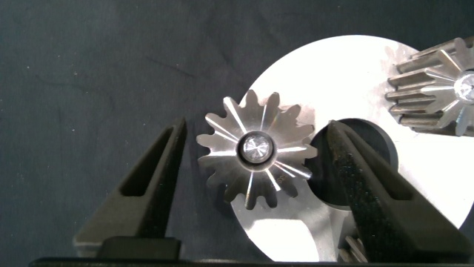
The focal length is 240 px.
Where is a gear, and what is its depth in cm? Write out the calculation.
Pixel: (257, 144)
Edge pixels: (250, 90), (261, 195)
Size in the image = sqrt((261 - 250)^2 + (195 - 90)^2) = 106 px
True size: about 4.8 cm
Depth = focal length * true size / size in the image = 240 * 4.8 / 106 = 10.9 cm
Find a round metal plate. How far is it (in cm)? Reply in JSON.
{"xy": [328, 78], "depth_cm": 12.9}
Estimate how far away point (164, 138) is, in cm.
10.5
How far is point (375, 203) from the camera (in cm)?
7.9
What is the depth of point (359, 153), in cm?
9.9
